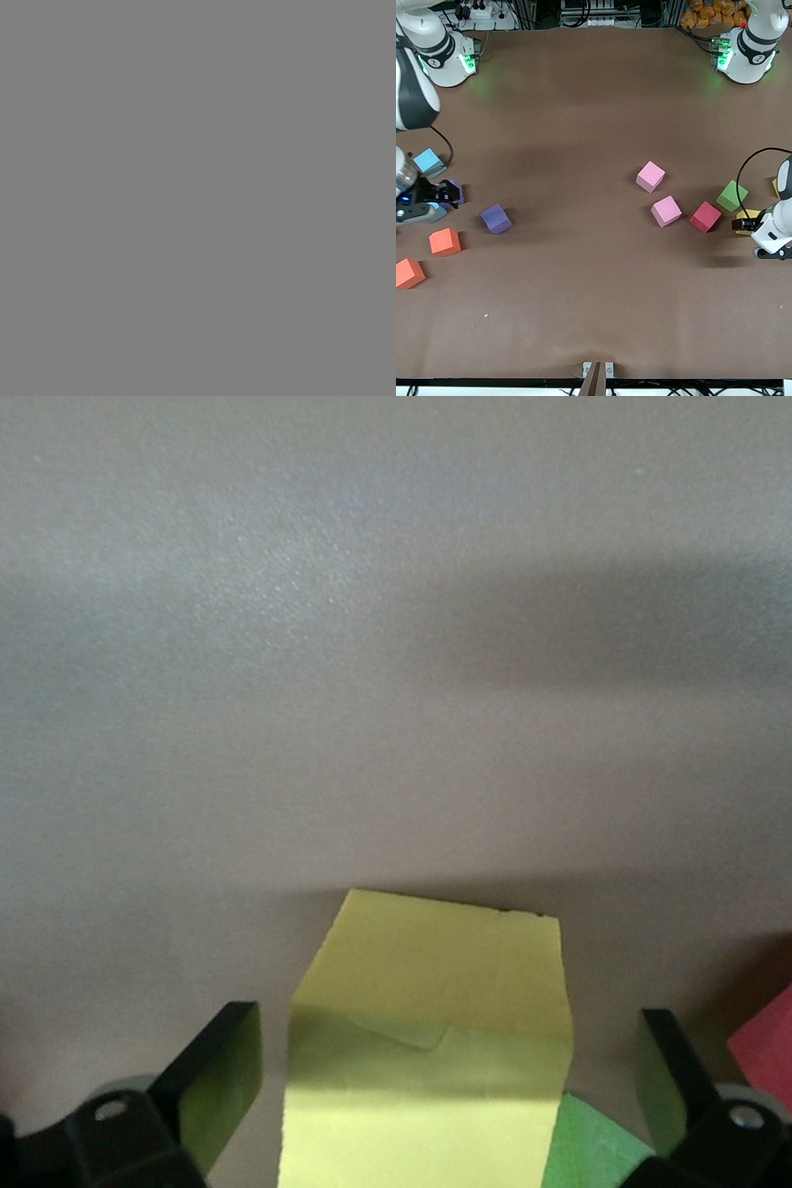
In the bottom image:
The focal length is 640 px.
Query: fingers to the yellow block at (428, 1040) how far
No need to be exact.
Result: About 1 inch
